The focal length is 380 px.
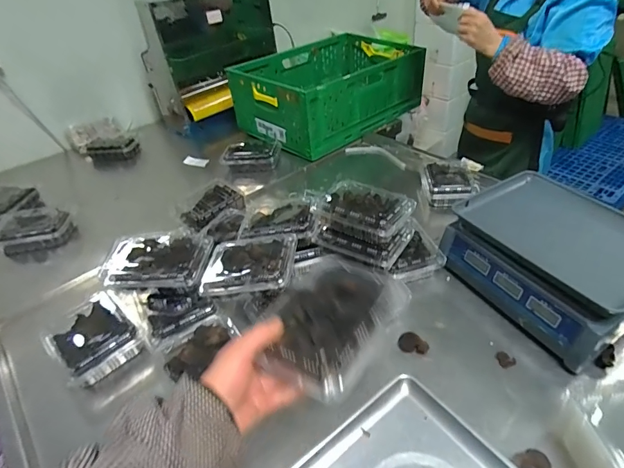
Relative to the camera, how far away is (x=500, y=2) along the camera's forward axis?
1025 millimetres

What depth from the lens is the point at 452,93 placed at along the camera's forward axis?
2.307m

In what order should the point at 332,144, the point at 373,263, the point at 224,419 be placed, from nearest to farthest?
the point at 224,419 < the point at 373,263 < the point at 332,144

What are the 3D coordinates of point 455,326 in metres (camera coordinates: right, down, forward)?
(0.259, 0.165, 0.667)

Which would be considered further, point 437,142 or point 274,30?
point 437,142

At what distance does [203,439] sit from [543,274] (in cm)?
55.1

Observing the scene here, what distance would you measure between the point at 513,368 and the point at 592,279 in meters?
0.187

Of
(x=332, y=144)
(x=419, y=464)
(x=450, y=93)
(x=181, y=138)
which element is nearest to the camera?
(x=419, y=464)

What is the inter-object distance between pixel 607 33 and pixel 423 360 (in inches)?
34.23

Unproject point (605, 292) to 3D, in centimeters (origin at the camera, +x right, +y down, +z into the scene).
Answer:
(44.0, 8.7, 53.8)

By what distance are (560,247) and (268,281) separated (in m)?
0.512

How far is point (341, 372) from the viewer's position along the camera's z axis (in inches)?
15.31

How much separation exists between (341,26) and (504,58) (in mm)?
1515

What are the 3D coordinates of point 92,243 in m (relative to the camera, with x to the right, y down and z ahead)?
(-0.587, 0.027, 1.092)

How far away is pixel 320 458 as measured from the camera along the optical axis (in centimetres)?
43.6

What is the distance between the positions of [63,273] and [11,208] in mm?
315

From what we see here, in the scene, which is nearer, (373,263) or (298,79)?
(373,263)

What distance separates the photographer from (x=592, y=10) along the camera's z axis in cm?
81.8

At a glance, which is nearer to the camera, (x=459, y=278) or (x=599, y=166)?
(x=459, y=278)

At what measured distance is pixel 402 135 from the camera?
1919mm

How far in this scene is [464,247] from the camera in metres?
0.722

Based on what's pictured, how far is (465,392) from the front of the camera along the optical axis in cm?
58.1

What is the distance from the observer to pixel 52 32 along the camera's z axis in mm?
1463
